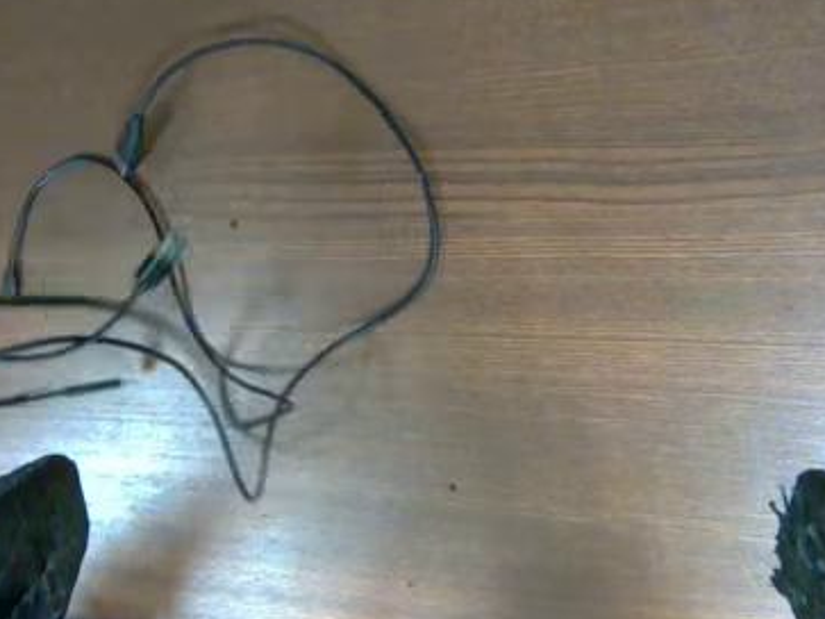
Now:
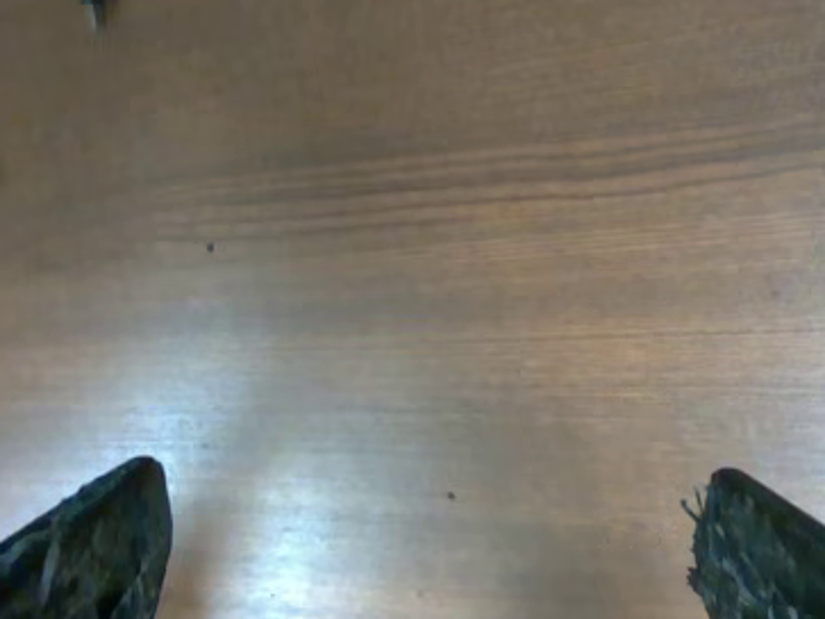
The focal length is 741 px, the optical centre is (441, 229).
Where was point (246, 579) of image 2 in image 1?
[232, 561]
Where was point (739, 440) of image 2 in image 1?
[742, 447]
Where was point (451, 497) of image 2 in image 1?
[451, 487]
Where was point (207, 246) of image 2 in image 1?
[231, 223]
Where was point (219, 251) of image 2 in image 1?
[242, 229]
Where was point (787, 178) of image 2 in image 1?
[809, 199]
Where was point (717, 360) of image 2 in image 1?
[727, 368]
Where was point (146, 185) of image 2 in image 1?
[176, 157]
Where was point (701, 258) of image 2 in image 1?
[720, 268]
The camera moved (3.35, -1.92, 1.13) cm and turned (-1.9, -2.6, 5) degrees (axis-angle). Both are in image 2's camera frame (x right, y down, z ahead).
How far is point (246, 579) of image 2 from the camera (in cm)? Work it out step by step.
In image 1: (232, 561)
Lens distortion: small
Without the rotation = (232, 561) rotated by (1.9, 2.6, -5) degrees = (298, 544)
Shift in x = 298 − 246 = 52 px
Pixels from centre = 298 − 441 = -143 px
Depth = (focal length × move right − pixels from centre × move ahead) / shift = (741 × 3.35 − (-143) × 1.13) / 52 = (2482.35 − (-161.59)) / 52 = 2643.94 / 52 = 50.8 cm
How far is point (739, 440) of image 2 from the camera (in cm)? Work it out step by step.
In image 1: (742, 447)
Lens distortion: small
Without the rotation = (742, 447) rotated by (1.9, 2.6, -5) degrees = (796, 396)
Shift in x = 796 − 739 = 57 px
Pixels from centre = 796 − 441 = 355 px
Depth = (focal length × move right − pixels from centre × move ahead) / shift = (741 × 3.35 − 355 × 1.13) / 57 = (2482.35 − 401.15) / 57 = 2081.2 / 57 = 36.5 cm
